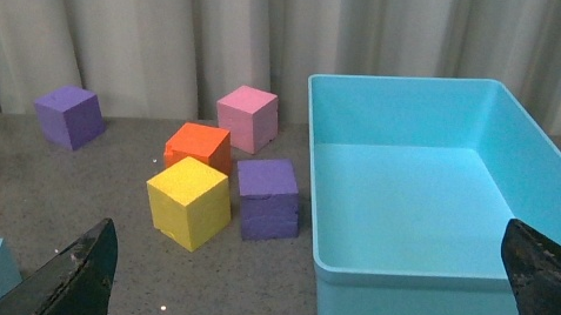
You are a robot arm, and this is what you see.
(1) From the wrist camera view, how far is the block at x=188, y=194 from the fingertips?
(A) 172.1 cm
(B) 36.0 cm
(C) 375.9 cm
(D) 78.7 cm
Solution: B
